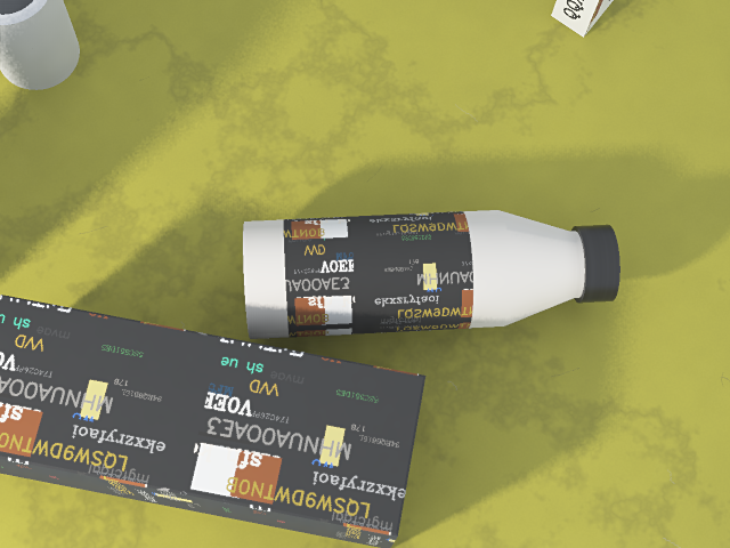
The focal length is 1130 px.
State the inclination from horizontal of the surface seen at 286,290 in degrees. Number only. 30
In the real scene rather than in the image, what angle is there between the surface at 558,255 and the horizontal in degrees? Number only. 19
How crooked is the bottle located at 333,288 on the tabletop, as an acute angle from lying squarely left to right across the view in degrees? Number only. 4
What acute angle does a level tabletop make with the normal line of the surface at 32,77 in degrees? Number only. 1
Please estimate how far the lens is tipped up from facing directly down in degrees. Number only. 19
